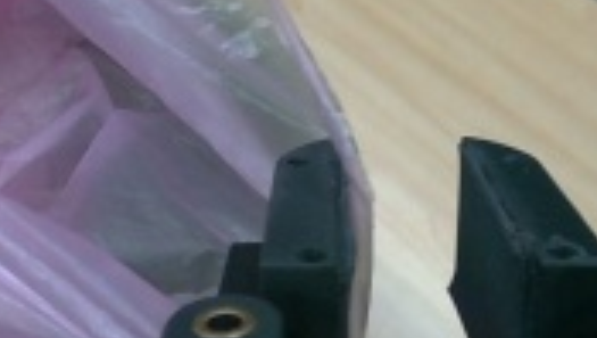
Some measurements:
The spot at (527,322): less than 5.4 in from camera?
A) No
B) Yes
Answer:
B
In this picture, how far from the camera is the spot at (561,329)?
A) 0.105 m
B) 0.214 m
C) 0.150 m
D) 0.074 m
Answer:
D
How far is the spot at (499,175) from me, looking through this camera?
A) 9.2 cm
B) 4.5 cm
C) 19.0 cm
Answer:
A
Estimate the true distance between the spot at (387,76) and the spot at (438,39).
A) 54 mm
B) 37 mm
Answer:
A
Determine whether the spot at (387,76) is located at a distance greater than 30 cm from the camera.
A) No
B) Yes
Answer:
B
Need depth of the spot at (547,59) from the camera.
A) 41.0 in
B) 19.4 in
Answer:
B
